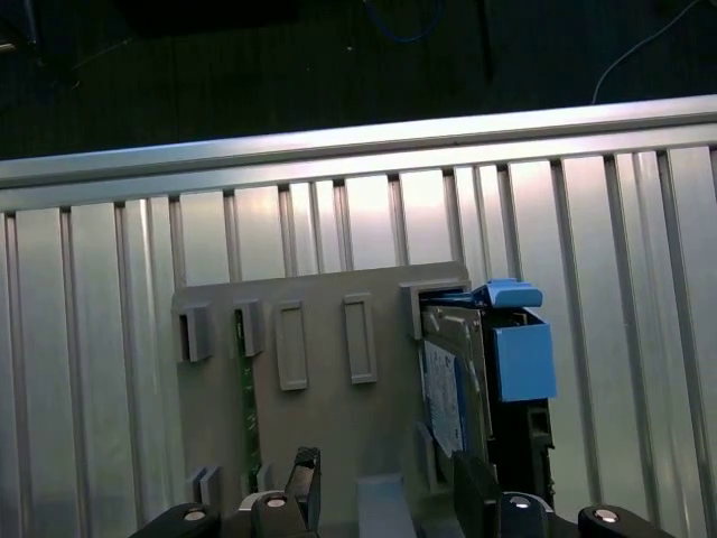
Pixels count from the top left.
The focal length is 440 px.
Give the 3D distance separating the disk at column 454, row 387 and pixel column 290, row 290.
Answer: 14.0 cm
So which is further, pixel column 685, row 148 or the disk at column 454, row 387?
Answer: Pixel column 685, row 148
Between pixel column 365, row 63 and pixel column 475, row 479, which is at greater depth?
Answer: Pixel column 365, row 63
distance camera pixel column 290, row 290
Answer: 30.3 cm
I need the actual distance from pixel column 685, row 148 to pixel column 475, row 479, not the on-screen one.
Answer: 32.6 cm
Length of the straight line joining pixel column 199, row 80 and pixel column 669, row 492?
Answer: 123.4 cm
Tell me the distance from the camera to pixel column 199, row 80.
Answer: 114.0 cm
Identify whichever of pixel column 669, row 492 and pixel column 682, row 56 lies farther from the camera.
Answer: Pixel column 682, row 56
